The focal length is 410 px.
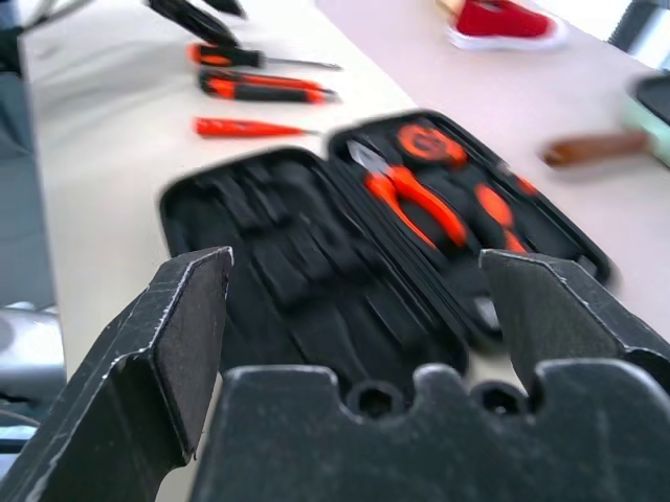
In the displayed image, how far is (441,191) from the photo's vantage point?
0.349m

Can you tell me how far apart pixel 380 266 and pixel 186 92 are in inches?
12.20

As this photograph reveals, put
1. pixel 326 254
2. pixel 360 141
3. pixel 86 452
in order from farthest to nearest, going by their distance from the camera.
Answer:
pixel 360 141 > pixel 326 254 > pixel 86 452

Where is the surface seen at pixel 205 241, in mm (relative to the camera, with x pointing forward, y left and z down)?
(310, 94, -6)

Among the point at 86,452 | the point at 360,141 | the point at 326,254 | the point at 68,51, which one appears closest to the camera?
the point at 86,452

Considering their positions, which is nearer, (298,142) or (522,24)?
(298,142)

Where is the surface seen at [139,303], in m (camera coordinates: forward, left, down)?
(0.067, 0.031, 0.009)

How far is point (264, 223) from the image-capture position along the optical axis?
0.326 m

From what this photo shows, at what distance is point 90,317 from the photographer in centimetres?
28.2

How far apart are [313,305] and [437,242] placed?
111 mm

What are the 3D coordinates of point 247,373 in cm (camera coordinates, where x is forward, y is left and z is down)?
(5.4, 1.1, 1.6)

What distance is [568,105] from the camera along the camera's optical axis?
0.492 m

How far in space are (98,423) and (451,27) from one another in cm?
63.3

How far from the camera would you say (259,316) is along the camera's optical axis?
27.4 centimetres

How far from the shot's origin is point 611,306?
6.4 centimetres

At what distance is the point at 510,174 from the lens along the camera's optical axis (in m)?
0.363

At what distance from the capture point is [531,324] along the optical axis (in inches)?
3.21

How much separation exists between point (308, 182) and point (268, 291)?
0.109 metres

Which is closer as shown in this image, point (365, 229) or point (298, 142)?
point (365, 229)

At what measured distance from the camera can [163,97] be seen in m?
0.446

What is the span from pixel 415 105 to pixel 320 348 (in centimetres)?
32.6

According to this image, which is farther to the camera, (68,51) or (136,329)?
(68,51)

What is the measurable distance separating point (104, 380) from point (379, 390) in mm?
37
